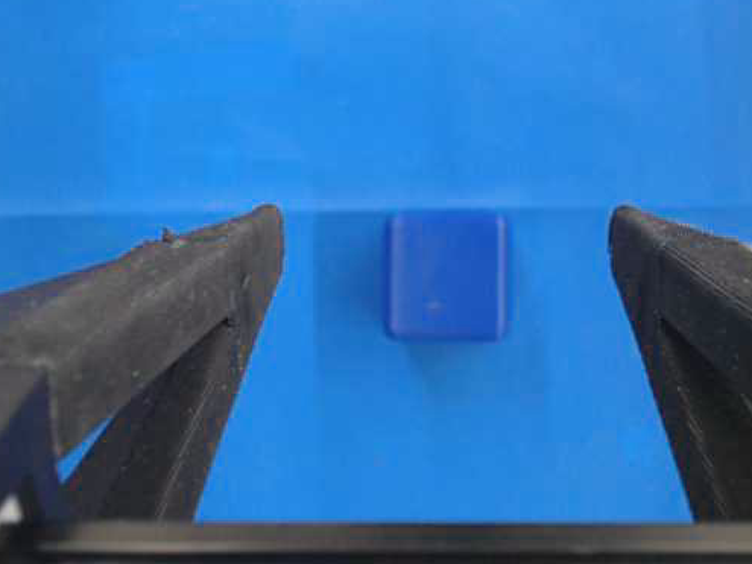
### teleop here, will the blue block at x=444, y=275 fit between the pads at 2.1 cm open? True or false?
False

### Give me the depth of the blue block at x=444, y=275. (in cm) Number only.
30.9

